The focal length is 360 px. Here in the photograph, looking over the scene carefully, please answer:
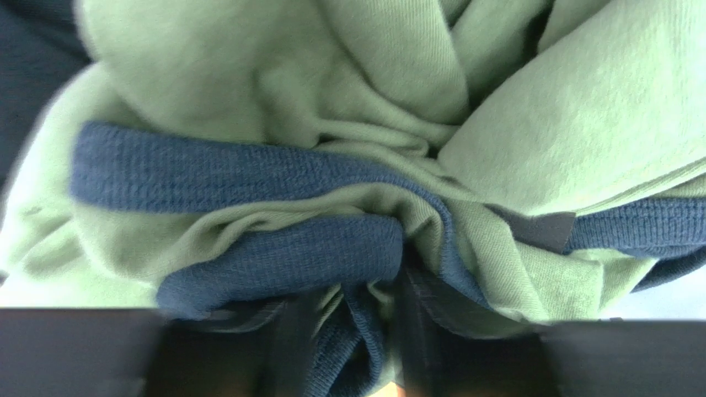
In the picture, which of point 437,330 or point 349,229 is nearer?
point 437,330

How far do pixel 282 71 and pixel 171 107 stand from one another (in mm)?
30

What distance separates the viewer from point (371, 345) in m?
0.115

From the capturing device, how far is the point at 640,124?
85mm

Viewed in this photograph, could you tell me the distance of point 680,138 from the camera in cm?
8.5

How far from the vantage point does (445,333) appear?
0.062 meters

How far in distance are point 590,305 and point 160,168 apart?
138 mm

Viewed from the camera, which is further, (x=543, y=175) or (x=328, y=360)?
(x=328, y=360)

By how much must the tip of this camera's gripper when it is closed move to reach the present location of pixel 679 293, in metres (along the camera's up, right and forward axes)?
(-0.027, 0.162, 0.029)

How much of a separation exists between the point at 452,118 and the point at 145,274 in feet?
0.315

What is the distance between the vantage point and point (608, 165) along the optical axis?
8.9 centimetres

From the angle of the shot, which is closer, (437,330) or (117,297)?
(437,330)

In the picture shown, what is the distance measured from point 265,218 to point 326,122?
0.104 feet

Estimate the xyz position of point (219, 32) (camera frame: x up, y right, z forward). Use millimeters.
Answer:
(42, -34, 88)

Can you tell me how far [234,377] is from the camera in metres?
0.054

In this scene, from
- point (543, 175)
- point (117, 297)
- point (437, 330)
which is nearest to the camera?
point (437, 330)

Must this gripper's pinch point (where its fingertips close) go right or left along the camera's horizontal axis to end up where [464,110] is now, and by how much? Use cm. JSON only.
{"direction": "right", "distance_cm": 3.3}

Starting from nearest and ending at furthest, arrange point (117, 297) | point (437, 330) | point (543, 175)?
1. point (437, 330)
2. point (543, 175)
3. point (117, 297)

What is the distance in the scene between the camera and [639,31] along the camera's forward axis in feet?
0.263

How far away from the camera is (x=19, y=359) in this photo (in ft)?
0.101

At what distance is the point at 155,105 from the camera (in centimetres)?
9.2

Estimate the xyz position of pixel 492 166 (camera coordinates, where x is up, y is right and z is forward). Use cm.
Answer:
(1.0, 3.7, 9.7)

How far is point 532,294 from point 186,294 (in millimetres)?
101

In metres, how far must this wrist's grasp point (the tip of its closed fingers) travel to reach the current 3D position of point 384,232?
0.054

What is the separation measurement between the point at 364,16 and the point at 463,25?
1.14 inches

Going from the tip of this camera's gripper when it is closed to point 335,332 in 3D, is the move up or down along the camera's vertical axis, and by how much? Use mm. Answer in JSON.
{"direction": "down", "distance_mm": 23}

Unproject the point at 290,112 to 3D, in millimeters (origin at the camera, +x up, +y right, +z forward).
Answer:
(25, -19, 99)
